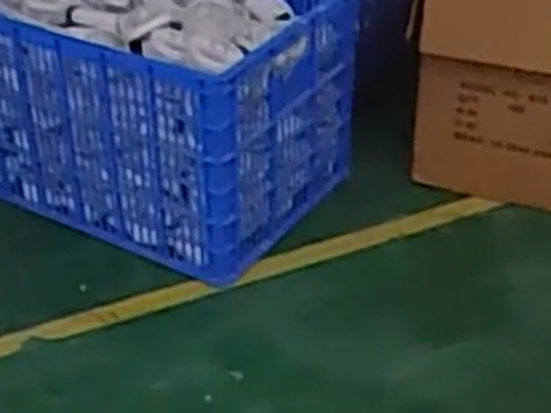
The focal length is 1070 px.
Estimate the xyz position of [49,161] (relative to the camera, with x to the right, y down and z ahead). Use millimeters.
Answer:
(-405, -80, 1891)

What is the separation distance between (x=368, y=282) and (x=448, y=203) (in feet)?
0.959

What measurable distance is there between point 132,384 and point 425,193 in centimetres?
74.0

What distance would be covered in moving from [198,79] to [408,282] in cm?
52.4

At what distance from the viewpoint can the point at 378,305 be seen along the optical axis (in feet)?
5.812

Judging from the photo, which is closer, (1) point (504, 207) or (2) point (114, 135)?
(2) point (114, 135)

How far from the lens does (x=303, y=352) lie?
5.443 ft

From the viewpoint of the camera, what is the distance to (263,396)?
158.0 centimetres

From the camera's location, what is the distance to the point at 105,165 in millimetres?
1814

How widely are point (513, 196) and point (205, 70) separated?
69.1 cm

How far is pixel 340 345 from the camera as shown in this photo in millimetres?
1683

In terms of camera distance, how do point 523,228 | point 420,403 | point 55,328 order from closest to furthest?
point 420,403
point 55,328
point 523,228

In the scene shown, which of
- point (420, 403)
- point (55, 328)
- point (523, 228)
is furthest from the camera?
point (523, 228)

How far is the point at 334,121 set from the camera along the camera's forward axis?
6.450 ft

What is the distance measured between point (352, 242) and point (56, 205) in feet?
1.778

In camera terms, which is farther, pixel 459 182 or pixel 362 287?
pixel 459 182

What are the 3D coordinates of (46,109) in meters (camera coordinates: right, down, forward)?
(-0.394, -0.167, 1.815)

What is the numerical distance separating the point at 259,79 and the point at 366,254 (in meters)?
0.410

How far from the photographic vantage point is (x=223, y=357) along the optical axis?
163.8 cm

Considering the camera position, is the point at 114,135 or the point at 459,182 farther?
the point at 459,182

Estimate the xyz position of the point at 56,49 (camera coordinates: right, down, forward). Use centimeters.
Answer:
(-35.7, -25.6, 172.5)

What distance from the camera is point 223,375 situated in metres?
1.608

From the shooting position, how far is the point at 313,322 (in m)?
1.730
